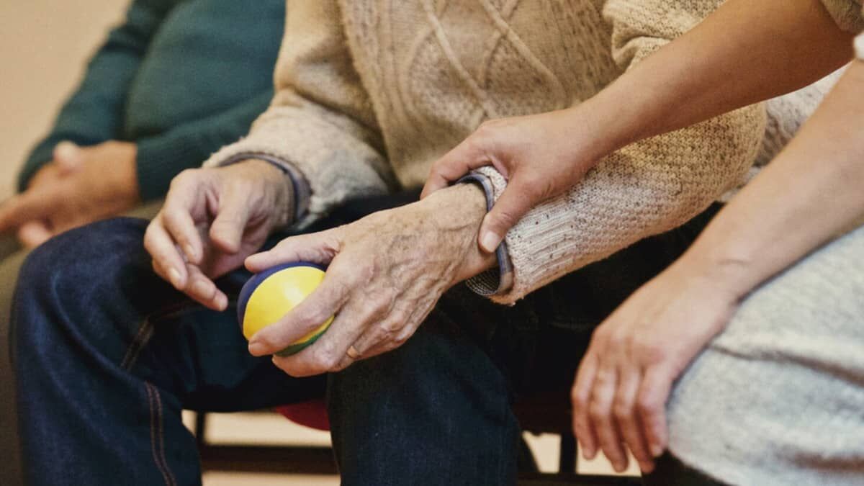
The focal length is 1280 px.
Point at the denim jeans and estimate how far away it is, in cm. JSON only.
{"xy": [204, 363], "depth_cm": 98.9}
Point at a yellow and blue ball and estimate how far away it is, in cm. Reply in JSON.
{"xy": [279, 300], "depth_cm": 79.8}
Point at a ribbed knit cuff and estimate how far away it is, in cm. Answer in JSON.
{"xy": [505, 266], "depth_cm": 87.2}
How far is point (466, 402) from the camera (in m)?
0.890
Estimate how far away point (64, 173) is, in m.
1.396
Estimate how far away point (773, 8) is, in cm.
80.7
